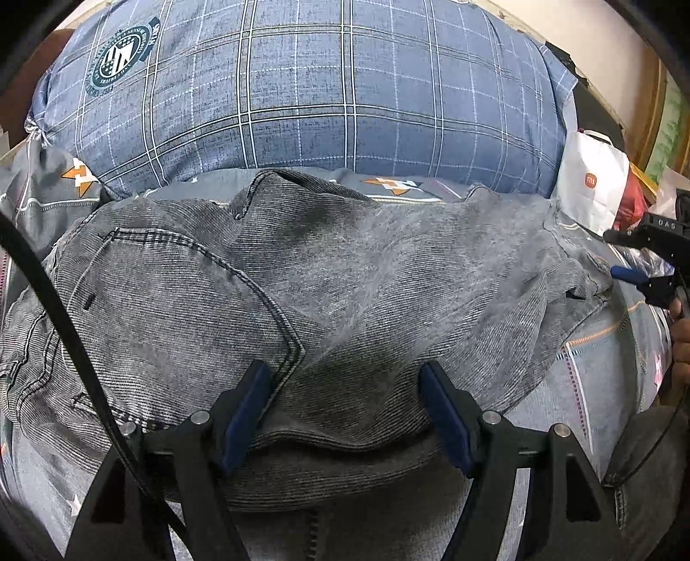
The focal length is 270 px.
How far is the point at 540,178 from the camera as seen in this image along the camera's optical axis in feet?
1.535

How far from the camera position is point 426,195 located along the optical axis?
1.092 feet

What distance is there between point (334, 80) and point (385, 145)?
14.1 centimetres

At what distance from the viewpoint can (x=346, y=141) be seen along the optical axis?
37.7 cm

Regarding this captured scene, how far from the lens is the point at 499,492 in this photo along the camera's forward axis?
1.65 inches

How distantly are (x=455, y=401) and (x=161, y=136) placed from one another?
0.476m

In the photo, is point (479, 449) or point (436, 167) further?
point (436, 167)

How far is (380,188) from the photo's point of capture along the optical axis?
0.329 metres

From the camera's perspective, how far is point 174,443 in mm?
57

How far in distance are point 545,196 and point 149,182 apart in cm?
86.9

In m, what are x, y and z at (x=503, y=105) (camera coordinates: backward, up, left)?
(-0.365, 0.387, -0.325)

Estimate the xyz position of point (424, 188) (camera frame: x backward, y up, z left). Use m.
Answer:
(-0.356, 0.156, -0.118)

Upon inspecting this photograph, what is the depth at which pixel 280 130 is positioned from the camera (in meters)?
0.341

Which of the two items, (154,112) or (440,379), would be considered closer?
(440,379)

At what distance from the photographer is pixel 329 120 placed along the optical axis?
0.348m

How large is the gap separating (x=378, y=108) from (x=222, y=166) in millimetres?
266

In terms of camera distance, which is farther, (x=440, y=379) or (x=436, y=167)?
(x=436, y=167)

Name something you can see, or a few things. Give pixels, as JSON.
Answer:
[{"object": "pants", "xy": [302, 294]}, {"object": "bed sheet", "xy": [604, 379]}]
